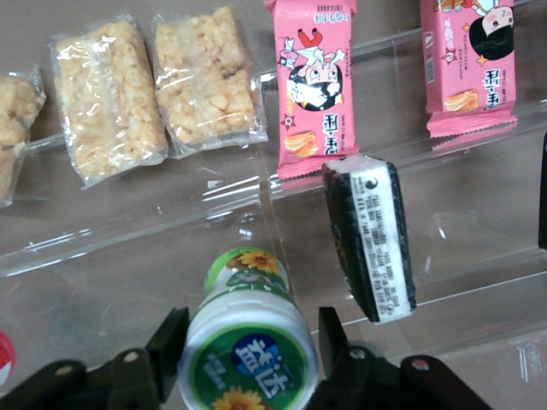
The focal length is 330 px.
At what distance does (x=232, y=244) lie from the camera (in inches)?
11.35

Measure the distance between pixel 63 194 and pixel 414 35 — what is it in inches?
12.48

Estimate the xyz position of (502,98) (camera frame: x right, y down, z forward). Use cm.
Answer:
(14.7, -7.0, 21.2)

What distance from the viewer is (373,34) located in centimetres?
26.1

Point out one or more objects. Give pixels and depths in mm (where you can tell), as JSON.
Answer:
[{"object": "clear acrylic step stand", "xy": [128, 283]}, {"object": "green gum", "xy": [248, 359], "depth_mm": 121}]

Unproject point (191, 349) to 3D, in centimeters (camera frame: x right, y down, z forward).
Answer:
(-3.1, 5.3, 12.0)

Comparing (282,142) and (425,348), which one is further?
(425,348)

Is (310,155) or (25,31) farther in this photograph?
(25,31)

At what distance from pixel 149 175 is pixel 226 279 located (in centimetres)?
15.8

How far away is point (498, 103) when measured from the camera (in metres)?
0.212

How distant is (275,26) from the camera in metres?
0.201

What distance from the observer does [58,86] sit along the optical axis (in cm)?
24.1

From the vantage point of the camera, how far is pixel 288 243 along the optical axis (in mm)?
289

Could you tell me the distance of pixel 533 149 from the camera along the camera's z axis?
0.280m

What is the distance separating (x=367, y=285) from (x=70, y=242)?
0.259m

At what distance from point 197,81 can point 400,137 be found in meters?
0.168

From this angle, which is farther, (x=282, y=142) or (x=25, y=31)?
(x=25, y=31)

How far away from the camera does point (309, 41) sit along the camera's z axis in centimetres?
20.2
